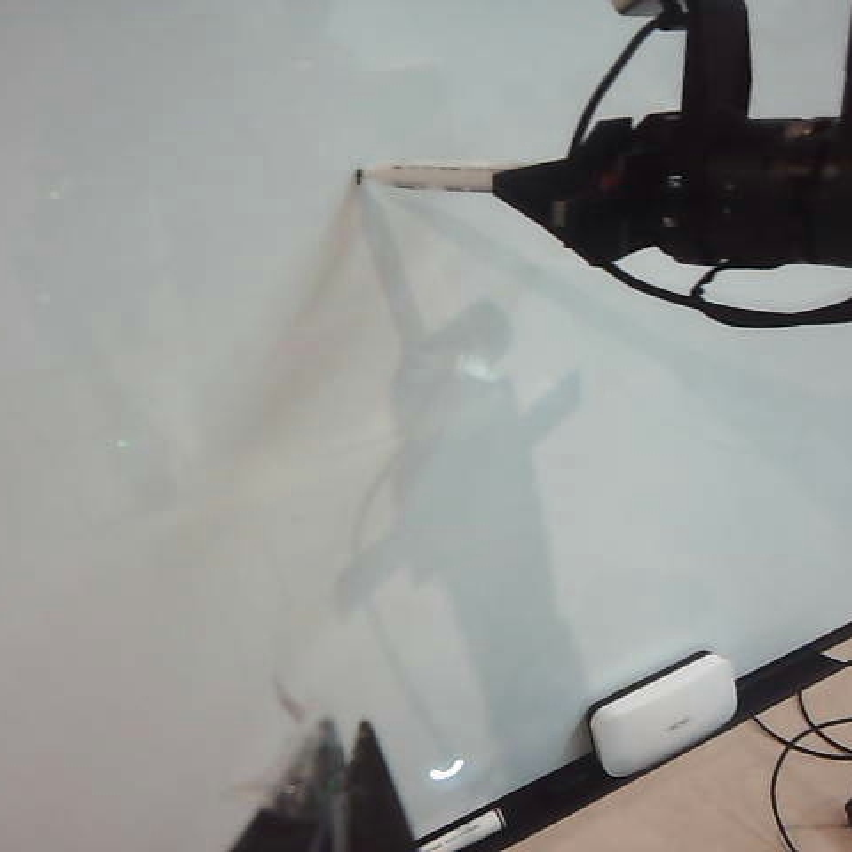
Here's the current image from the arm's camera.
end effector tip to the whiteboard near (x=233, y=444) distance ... 42cm
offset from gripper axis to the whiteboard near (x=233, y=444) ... 11cm to the left, 17cm down
